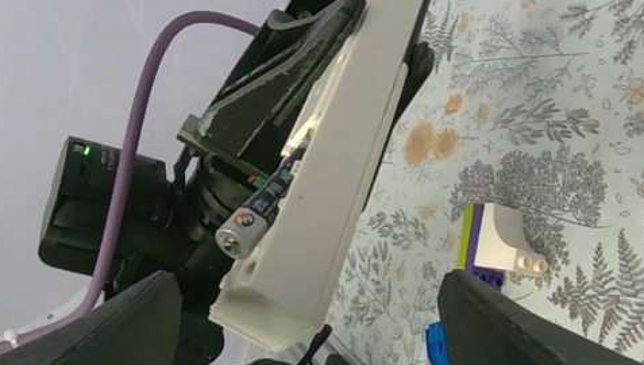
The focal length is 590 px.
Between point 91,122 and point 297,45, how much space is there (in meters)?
0.509

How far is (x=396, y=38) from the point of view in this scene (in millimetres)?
201

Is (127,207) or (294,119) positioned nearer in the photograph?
(294,119)

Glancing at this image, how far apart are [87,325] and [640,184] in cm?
36.4

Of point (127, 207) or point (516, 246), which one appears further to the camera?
point (516, 246)

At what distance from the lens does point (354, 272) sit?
0.636 meters

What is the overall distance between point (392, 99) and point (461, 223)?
342 millimetres

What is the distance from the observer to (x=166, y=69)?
0.692 meters

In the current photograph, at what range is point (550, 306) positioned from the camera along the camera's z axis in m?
0.406

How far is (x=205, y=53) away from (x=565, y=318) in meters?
0.500

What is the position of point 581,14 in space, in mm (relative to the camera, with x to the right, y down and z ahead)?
(196, -127, 449)

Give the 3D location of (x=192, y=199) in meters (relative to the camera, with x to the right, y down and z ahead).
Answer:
(-0.069, 0.009, 0.311)

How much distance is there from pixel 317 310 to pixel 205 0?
615 mm

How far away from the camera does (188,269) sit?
1.088 ft

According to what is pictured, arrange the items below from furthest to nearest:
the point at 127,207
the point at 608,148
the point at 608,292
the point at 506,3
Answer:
the point at 506,3 > the point at 608,148 > the point at 608,292 > the point at 127,207

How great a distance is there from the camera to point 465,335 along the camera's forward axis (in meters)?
0.125

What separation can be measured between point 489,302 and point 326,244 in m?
0.049

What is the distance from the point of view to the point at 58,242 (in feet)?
0.991

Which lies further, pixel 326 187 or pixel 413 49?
pixel 413 49

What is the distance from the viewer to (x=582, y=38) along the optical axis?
443 millimetres

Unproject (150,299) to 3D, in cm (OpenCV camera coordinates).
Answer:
(-3.7, 2.5, 12.3)

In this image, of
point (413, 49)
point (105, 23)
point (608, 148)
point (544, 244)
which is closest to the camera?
point (413, 49)

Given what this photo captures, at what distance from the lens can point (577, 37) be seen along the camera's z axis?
449 mm
